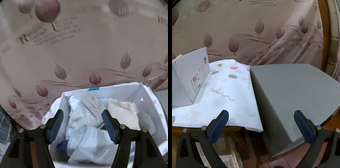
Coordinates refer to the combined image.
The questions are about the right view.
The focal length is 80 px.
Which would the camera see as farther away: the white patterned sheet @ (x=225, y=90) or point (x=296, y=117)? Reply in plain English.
That would be the white patterned sheet @ (x=225, y=90).
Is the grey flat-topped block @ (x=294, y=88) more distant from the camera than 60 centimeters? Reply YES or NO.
NO
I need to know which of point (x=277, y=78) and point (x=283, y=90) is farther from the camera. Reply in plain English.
Probably point (x=277, y=78).
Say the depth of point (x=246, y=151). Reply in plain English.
I'd estimate 40.1 centimeters.
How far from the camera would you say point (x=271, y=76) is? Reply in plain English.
Maybe 32.8 centimeters.
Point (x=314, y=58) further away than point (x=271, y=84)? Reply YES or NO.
YES
